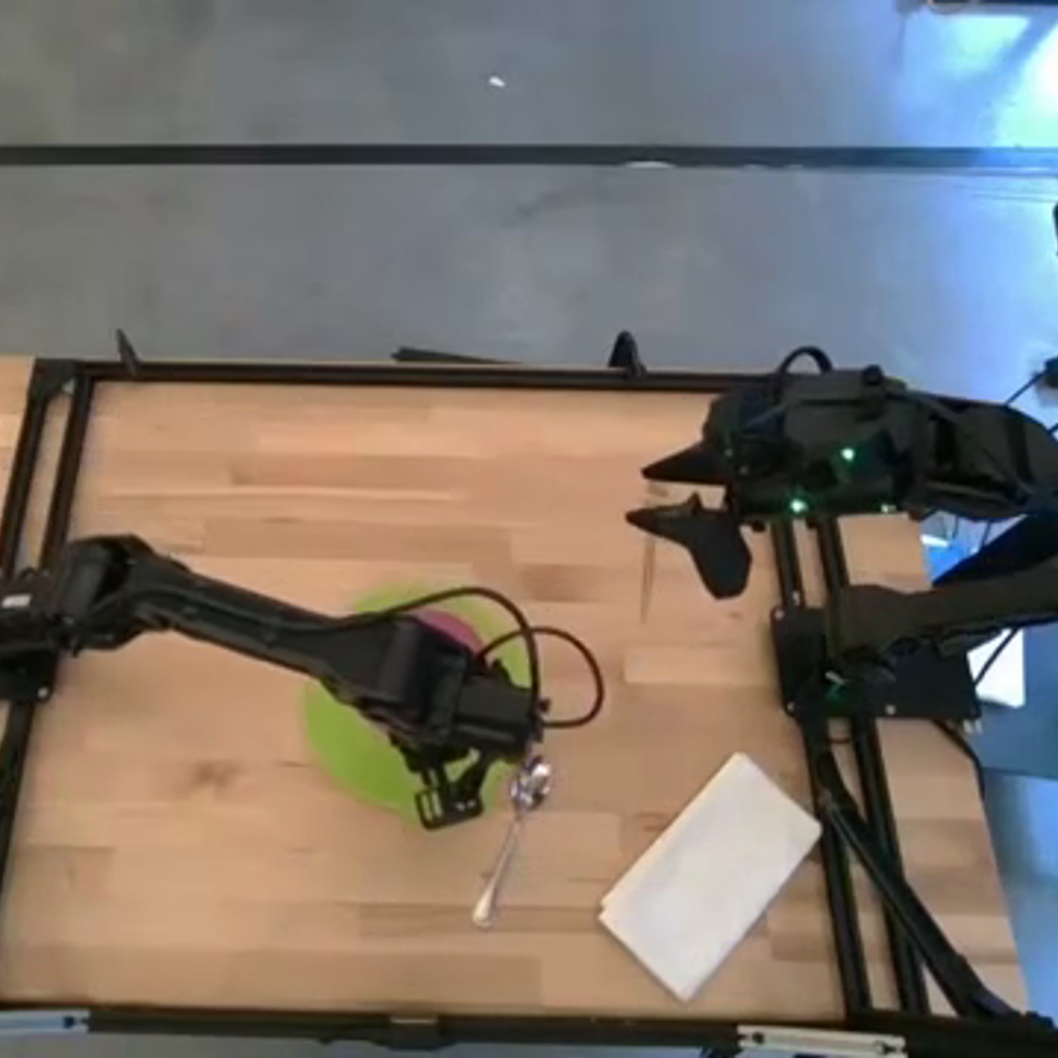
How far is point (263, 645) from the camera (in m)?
0.677
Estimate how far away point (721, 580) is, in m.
0.691
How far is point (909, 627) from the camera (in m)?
0.883
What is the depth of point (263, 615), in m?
0.685
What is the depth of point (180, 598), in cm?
67.9
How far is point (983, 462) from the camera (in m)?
0.616
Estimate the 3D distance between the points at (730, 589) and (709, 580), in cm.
1.6
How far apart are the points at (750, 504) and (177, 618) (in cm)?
43.7
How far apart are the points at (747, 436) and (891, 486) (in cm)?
10.3
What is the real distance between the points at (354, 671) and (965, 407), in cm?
46.5
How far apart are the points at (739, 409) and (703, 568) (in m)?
0.118
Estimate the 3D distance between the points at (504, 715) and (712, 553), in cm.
19.4
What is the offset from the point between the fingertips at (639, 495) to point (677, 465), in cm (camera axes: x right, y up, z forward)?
3.2, 2.5, -0.2
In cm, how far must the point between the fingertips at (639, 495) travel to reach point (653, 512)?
4.3
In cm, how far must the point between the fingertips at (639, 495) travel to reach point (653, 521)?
4.6
